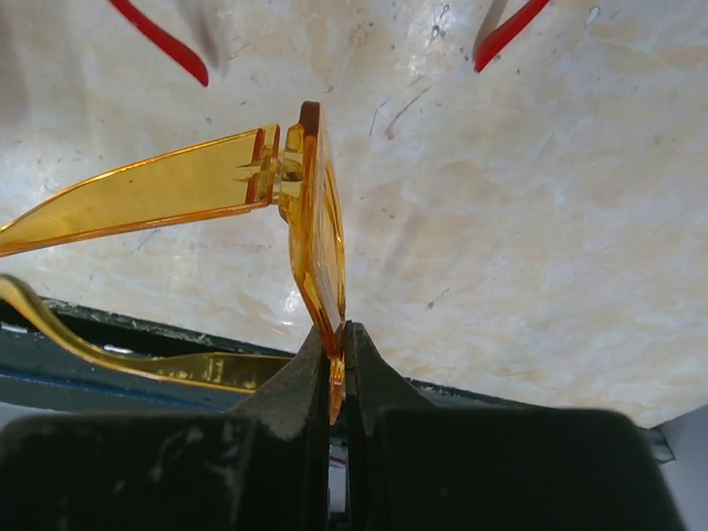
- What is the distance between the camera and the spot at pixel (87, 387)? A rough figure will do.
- 33 cm
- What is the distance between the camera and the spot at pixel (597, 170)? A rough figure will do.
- 19 cm
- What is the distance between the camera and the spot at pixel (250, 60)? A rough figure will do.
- 16 cm
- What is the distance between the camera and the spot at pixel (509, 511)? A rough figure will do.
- 3 cm
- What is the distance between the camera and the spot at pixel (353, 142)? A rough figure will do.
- 18 cm
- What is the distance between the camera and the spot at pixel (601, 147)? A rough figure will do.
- 18 cm
